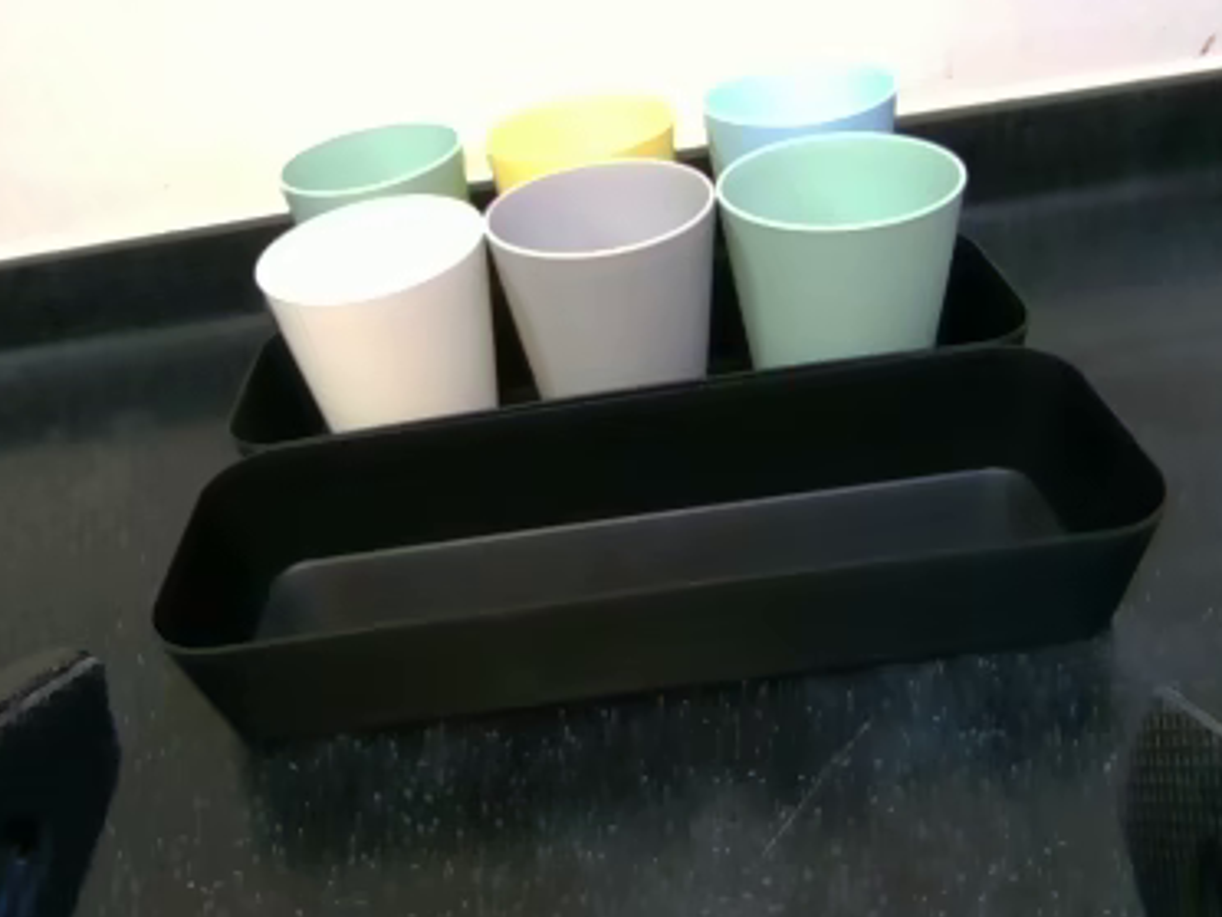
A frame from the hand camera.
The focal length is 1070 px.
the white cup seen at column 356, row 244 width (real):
6.5 cm
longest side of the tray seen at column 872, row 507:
26.1 cm
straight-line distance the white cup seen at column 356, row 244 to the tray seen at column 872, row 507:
19.0 cm
